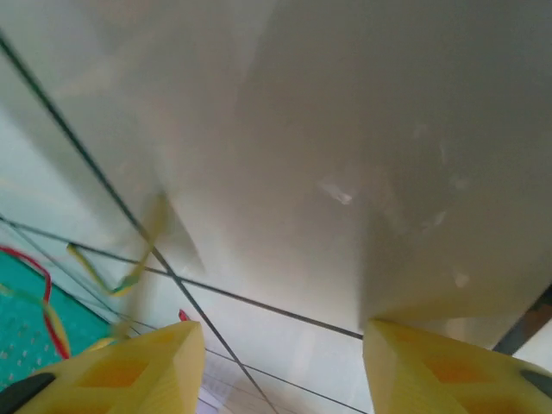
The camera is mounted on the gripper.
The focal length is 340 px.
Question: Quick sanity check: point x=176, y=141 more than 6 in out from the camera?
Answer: No.

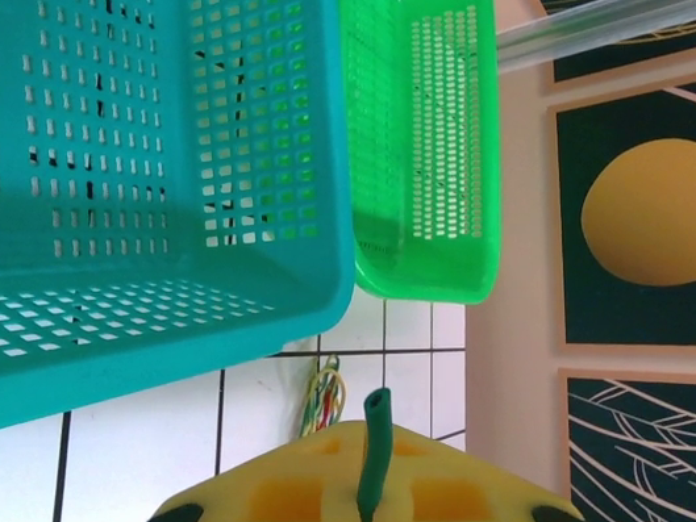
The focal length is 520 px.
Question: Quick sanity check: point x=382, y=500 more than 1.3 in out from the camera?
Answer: Yes.

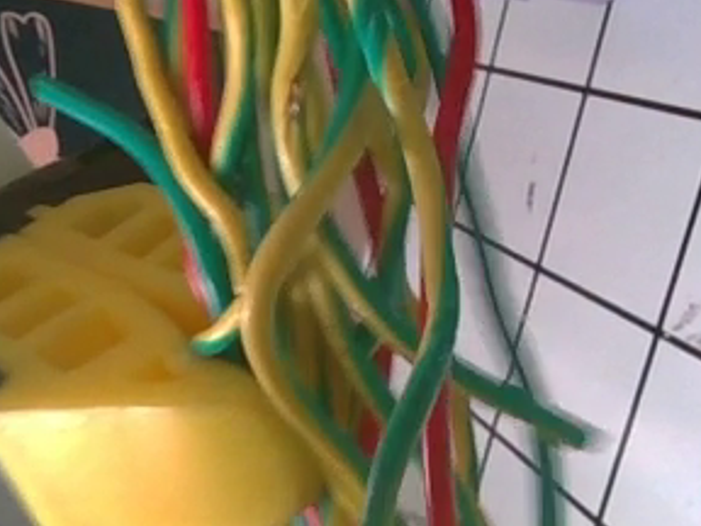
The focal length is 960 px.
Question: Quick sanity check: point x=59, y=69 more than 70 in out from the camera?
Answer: No.

